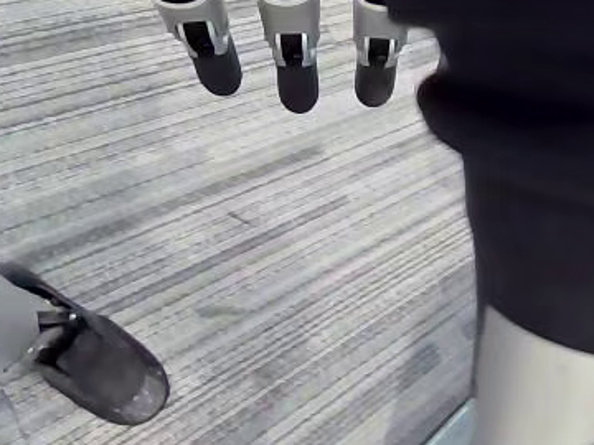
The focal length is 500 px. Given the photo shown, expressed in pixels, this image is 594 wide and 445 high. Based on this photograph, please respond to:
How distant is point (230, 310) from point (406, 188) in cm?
28.3

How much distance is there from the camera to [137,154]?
527mm

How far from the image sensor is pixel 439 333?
63.8cm

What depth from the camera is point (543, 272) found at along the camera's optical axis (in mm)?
62

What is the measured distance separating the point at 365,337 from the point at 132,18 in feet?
1.45

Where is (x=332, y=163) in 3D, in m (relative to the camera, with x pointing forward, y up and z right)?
(0.616, 0.073, 0.046)

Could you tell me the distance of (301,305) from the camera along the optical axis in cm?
56.8

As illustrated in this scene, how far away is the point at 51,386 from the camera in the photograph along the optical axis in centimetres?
46.7

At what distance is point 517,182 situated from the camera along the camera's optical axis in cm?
5.8

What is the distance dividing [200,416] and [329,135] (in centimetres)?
34.7

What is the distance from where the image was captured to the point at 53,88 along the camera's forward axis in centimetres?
50.9

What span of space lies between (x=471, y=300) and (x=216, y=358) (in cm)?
35.2

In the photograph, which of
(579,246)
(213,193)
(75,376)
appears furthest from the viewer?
(213,193)

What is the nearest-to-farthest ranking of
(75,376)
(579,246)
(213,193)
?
(579,246)
(75,376)
(213,193)

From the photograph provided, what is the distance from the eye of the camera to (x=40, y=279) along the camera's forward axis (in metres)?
0.48

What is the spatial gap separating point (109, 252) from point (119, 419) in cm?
15.2

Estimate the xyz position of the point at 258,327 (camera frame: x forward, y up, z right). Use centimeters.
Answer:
(54.5, -11.2, -4.0)

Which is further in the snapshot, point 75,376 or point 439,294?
point 439,294

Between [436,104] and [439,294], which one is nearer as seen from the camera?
[436,104]

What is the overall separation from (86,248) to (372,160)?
348 mm

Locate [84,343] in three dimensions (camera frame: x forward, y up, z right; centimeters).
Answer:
(44.4, -10.2, -17.8)

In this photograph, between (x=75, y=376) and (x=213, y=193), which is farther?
(x=213, y=193)

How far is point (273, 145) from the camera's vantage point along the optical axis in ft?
1.93
